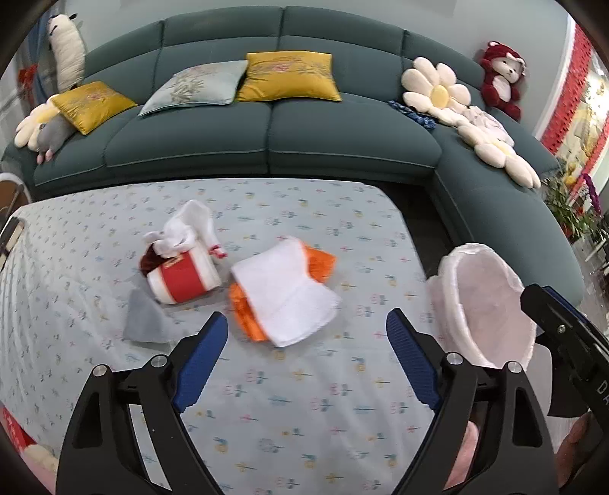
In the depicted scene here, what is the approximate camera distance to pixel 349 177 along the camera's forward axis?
0.89 m

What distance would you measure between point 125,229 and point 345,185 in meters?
0.43

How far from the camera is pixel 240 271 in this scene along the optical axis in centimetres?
27.2

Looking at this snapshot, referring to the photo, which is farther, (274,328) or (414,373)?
(274,328)

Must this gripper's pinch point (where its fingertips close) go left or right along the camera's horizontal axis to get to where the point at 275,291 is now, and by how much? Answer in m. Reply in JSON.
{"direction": "left", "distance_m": 0.036}

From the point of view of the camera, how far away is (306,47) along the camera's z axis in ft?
2.95

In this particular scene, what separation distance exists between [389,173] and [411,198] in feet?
1.24

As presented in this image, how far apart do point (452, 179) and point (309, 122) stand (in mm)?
569

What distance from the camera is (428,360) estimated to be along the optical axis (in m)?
0.07

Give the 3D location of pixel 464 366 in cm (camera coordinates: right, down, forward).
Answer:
(5.8, 4.3, 6.3)

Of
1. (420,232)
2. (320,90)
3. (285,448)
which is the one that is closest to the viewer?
(285,448)

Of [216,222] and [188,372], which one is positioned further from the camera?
[216,222]

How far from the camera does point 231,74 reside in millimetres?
775

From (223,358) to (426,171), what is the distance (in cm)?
95.2

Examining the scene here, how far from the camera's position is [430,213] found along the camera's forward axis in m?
1.11

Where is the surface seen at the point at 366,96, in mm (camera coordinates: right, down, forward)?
(326, -806, 1030)

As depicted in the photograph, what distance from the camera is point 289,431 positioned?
197 mm

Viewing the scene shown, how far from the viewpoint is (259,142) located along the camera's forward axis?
2.412 ft

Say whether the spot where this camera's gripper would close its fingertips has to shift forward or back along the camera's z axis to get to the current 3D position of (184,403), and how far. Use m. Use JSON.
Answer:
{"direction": "back", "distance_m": 0.070}

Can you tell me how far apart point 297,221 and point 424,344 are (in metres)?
0.32

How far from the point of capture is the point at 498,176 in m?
0.67

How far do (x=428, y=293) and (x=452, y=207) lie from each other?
1.891ft

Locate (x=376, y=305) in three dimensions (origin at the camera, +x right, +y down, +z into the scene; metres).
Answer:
(0.097, 0.078, 0.302)

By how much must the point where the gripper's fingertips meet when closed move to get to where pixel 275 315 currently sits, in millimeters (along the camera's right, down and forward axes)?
(-35, 45, 136)

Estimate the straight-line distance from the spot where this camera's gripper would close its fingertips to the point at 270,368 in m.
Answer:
0.15

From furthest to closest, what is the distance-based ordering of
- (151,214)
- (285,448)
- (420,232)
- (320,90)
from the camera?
(420,232) > (320,90) > (151,214) > (285,448)

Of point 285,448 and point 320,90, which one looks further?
point 320,90
